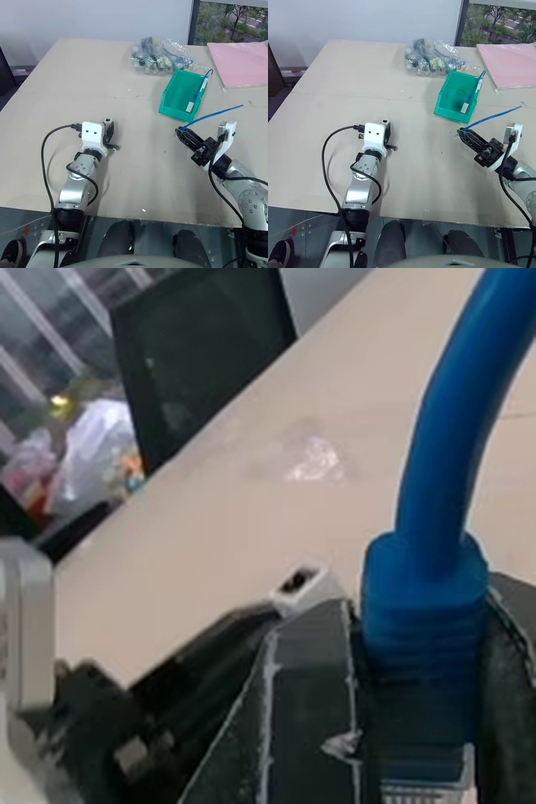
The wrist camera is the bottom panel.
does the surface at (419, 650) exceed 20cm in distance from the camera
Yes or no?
no
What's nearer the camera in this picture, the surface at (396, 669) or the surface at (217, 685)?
It looks like the surface at (396, 669) is nearer.
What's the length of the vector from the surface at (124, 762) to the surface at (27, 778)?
About 3.0cm apart.
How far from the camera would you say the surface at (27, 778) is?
Close to 25.8cm.
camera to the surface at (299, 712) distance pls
I'd estimate 7.4cm.
